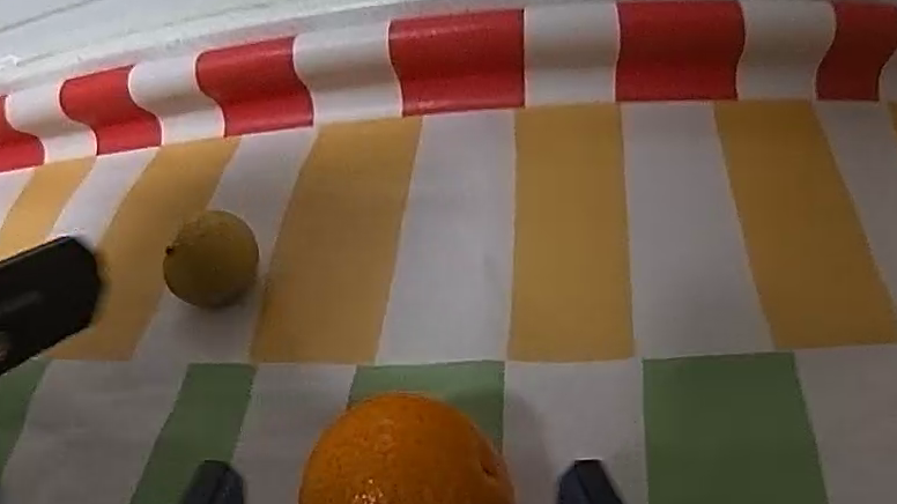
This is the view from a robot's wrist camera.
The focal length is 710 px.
Planning a pinch grasp on the yellow-green fruit: how wide is it? -> 2.7 cm
How far away does the yellow-green fruit sit from the point where this was shot? -> 18.9 cm
